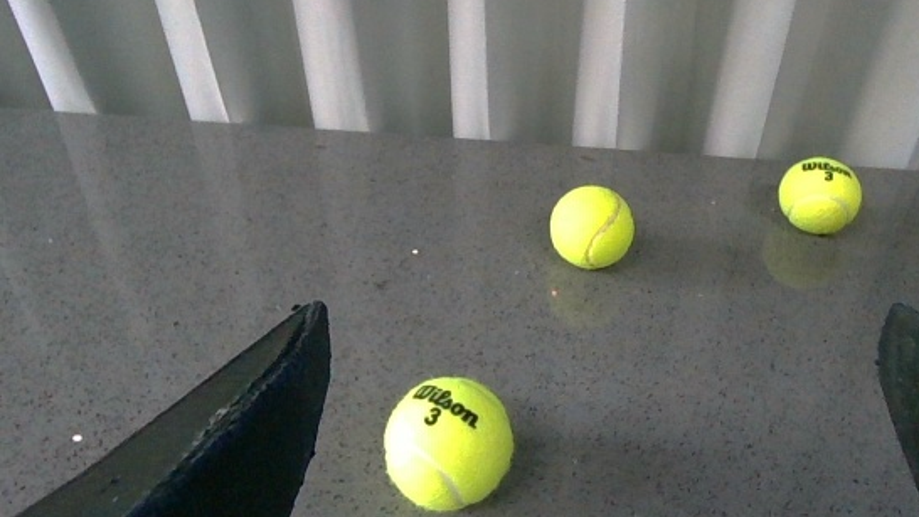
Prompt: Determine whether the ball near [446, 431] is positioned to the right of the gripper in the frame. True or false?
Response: false

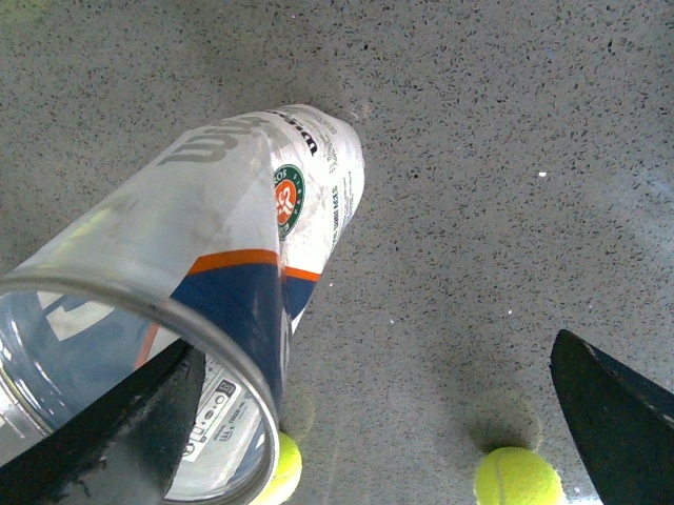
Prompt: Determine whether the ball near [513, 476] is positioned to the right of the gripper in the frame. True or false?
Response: true

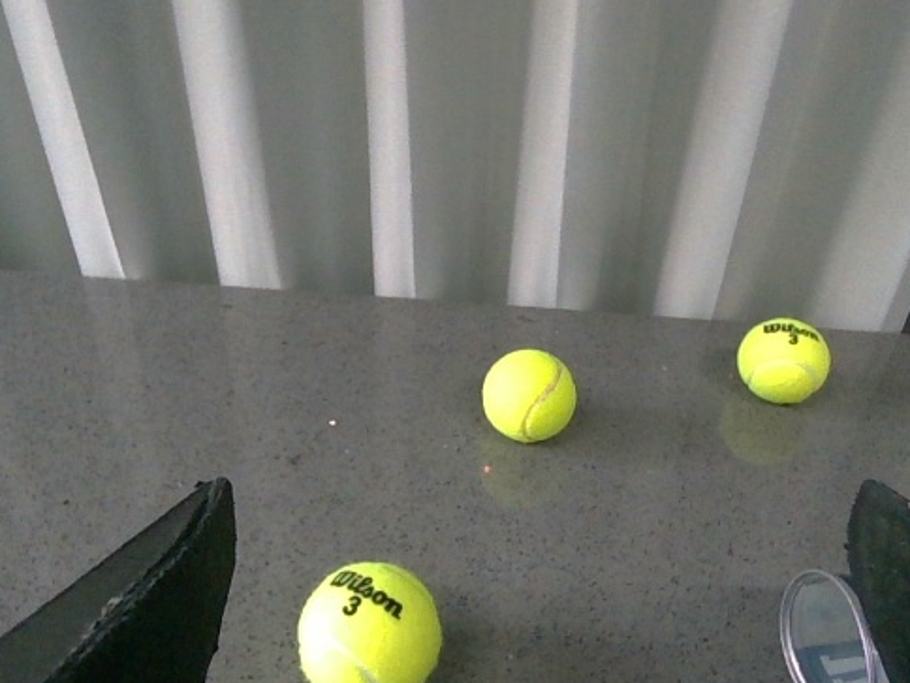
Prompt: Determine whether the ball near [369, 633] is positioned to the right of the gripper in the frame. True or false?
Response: false

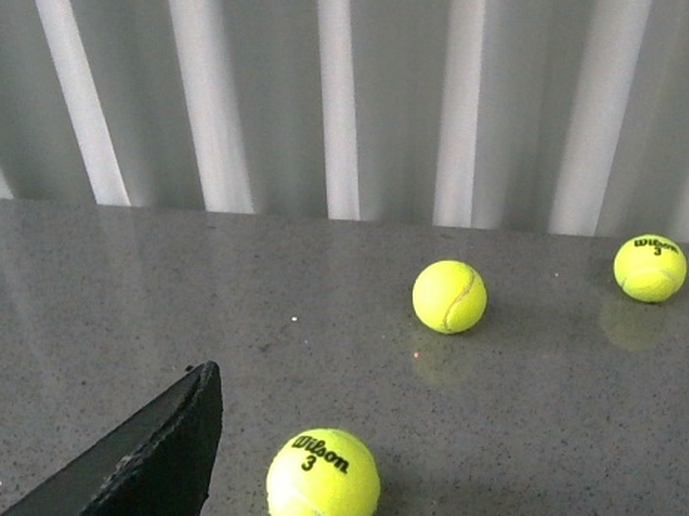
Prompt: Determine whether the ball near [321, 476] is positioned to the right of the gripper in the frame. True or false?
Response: false

